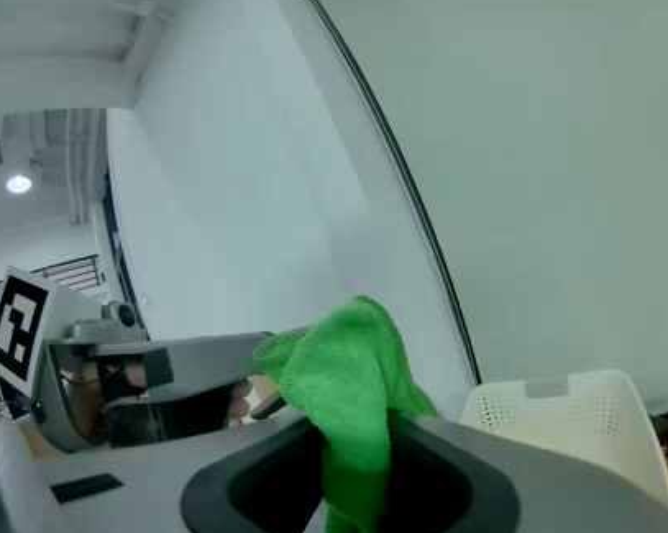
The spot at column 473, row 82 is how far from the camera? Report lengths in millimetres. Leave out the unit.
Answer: 439
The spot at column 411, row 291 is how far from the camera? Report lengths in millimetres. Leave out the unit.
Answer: 438
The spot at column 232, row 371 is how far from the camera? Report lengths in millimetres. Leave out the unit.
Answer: 133
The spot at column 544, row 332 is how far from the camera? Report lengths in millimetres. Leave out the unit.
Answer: 438
